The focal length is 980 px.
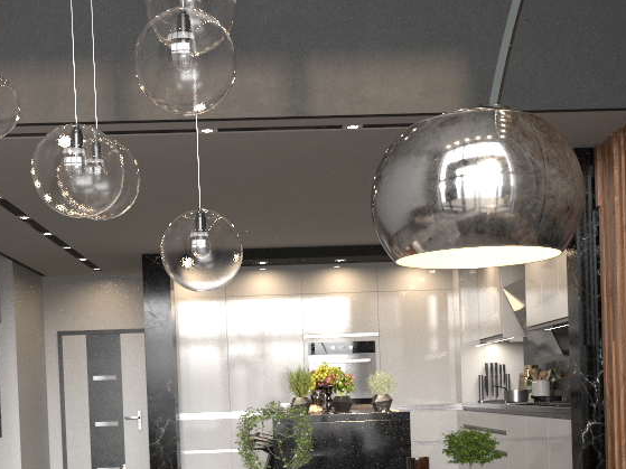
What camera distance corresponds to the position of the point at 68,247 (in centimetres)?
876

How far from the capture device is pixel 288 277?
9597 mm

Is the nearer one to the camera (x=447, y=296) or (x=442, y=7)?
(x=442, y=7)

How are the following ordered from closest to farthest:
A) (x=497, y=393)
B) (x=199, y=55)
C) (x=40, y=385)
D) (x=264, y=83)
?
(x=199, y=55) < (x=264, y=83) < (x=497, y=393) < (x=40, y=385)

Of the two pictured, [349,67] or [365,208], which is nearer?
[349,67]

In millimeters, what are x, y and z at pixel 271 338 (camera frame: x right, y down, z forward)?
(-402, 1005, 9501)

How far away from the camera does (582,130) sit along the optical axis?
17.8ft

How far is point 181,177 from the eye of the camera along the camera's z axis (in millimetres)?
6177

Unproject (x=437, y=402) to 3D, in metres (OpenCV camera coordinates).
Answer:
(1.22, 1.63, 9.46)

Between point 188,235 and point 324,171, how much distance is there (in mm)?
3423

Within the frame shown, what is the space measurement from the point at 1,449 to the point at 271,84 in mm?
5652

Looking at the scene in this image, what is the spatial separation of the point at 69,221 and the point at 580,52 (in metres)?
4.02

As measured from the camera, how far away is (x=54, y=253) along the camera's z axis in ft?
29.6

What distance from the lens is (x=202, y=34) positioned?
230 cm

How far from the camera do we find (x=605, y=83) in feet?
16.6

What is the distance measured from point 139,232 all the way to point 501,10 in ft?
12.9

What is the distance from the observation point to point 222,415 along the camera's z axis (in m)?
9.36

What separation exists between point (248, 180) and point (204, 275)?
11.7 ft

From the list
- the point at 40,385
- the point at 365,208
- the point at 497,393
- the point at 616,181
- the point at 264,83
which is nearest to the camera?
the point at 264,83

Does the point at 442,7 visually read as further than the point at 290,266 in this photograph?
No

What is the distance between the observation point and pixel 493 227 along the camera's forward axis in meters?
1.38

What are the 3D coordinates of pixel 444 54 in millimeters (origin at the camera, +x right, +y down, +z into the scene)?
(640, -862, 5043)

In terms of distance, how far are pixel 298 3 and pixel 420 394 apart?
5.27 m
